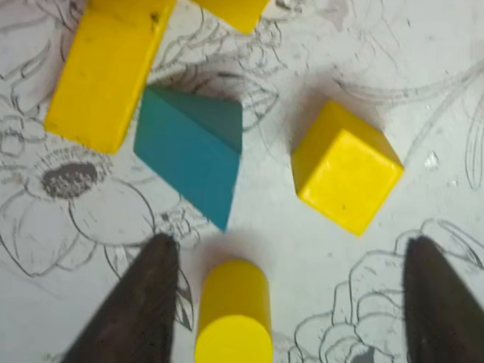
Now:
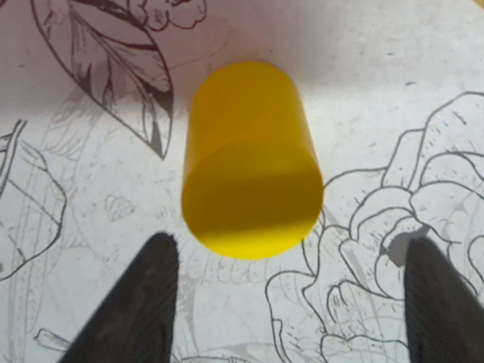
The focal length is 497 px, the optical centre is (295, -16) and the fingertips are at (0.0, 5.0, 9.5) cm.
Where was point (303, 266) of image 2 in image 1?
out of view
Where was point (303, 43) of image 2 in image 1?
[258, 243]
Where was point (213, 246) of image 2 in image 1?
out of view
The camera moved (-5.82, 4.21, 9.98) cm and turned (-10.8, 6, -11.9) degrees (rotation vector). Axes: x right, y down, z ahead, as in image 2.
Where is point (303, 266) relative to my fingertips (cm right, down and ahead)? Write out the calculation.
In image 1: out of view, so can't triangulate
Estimated depth ≈ 15.1 cm
Right of the camera ≈ 0.3 cm
Down from the camera ≈ 8.0 cm
Offset = (right, down, depth) - fingertips = (0.3, 8.0, 15.1) - (0.0, 5.0, 9.5) = (0.3, 3.0, 5.6) cm
If I closed now, would that point be between the fingertips? no
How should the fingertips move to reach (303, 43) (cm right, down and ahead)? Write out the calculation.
In image 1: (258, 243)
Lens distortion: small
Without the rotation = (258, 243) rotated by (10.8, -6, 11.9) degrees = (169, 120)
Shift in x = 169 - 303 = -134 px
Pixels from centre = 169 - 295 = -126 px
Depth = (focal length * move right - pixels from centre * move ahead) / shift = (497 * (-5.82) - (-126) * 9.98) / (-134) = (-2892.54 - (-1257.48)) / (-134) = -1635.06 / (-134) = 12.2 cm
Right of the camera = (x - centre x) * depth / focal length = (303 - 295) * 12.2 / 497 = 0.2 cm
Down from the camera = (y - centre y) * depth / focal length = (43 - (-16)) * 12.2 / 497 = 1.4 cm
Offset = (right, down, depth) - fingertips = (0.2, 1.4, 12.2) - (0.0, 5.0, 9.5) = (0.2, -3.6, 2.7) cm
If I closed now, would that point be between the fingertips? no
